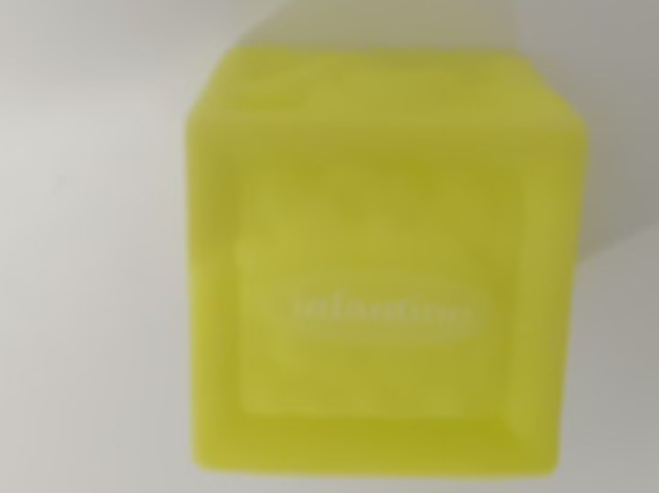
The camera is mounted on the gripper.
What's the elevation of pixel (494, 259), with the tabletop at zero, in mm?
53

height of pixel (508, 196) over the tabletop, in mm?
52

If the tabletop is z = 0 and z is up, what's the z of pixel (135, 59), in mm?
0

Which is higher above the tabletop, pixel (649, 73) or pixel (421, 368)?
pixel (421, 368)

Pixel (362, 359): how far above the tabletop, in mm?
52

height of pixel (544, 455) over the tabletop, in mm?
53

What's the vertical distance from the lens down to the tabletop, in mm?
167

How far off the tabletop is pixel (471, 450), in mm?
52

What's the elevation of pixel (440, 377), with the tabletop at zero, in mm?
52

